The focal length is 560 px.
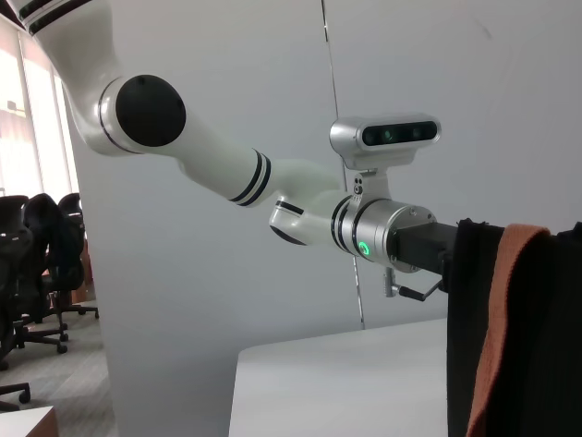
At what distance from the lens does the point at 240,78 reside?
0.824 m

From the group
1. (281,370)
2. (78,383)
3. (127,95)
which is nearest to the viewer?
(127,95)

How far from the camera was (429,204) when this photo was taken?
856 mm

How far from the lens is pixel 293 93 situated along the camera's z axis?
2.726 ft

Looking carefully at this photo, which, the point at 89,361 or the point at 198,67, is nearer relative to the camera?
the point at 198,67

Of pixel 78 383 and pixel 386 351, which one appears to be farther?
pixel 78 383

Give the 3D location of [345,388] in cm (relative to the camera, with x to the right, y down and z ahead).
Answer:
(6.2, 19.0, 62.7)

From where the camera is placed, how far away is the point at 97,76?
402 mm

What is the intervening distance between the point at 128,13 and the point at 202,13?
0.104 metres

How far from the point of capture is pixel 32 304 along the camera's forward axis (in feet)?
11.479

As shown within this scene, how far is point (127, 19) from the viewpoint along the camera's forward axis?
80.7 cm

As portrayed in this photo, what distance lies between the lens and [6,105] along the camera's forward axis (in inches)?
166.34

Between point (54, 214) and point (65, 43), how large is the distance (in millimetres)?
3786

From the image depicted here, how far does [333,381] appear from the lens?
65.5cm

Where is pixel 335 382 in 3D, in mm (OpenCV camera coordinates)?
(52, 190, 651)

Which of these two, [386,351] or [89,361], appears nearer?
[386,351]

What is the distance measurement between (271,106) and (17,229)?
9.387 feet

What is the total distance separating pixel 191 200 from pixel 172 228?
52mm

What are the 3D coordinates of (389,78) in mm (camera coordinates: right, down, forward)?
(147, -209, 838)

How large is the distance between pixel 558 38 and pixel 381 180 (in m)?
0.558

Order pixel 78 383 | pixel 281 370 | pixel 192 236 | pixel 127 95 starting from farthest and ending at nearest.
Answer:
pixel 78 383
pixel 192 236
pixel 281 370
pixel 127 95

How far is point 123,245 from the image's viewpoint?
0.836 metres

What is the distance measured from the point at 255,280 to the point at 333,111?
280 mm
